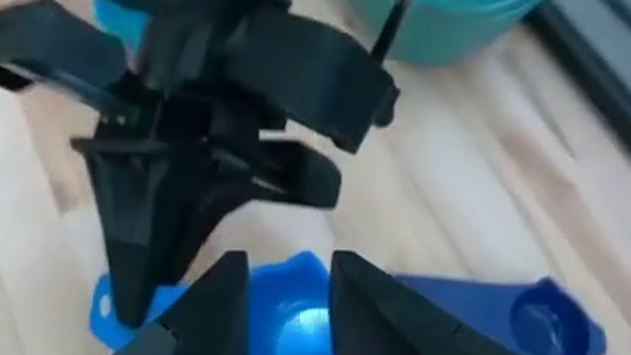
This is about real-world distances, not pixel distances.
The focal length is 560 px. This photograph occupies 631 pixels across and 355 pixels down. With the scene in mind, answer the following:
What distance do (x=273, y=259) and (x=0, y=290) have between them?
0.538ft

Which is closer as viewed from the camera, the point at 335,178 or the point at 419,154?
the point at 335,178

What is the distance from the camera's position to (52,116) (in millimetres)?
357

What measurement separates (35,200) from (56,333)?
0.278 ft

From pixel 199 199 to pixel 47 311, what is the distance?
15.5 centimetres

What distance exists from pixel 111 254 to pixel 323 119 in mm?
90

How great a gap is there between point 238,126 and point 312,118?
0.038 meters

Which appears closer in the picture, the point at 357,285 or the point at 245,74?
the point at 357,285

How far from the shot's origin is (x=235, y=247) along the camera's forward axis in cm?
35.0

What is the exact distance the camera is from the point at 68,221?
12.93 inches

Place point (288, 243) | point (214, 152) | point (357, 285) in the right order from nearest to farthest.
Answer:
point (357, 285), point (214, 152), point (288, 243)

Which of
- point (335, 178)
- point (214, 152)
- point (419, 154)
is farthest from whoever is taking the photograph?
point (419, 154)

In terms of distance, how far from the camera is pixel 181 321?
0.072 meters

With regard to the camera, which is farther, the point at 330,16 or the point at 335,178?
the point at 330,16

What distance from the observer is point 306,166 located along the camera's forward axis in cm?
26.6

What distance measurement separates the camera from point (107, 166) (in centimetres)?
19.7

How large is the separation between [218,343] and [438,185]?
0.357 meters

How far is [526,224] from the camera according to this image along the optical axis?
0.415m

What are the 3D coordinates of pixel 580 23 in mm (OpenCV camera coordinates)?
(220, -130, 502)

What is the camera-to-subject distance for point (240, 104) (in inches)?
8.25

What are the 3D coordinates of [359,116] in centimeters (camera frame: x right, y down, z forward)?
(1.5, -2.2, 20.3)

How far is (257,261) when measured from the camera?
350mm

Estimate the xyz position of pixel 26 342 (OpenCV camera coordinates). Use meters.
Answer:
(-0.162, 0.093, 0.292)
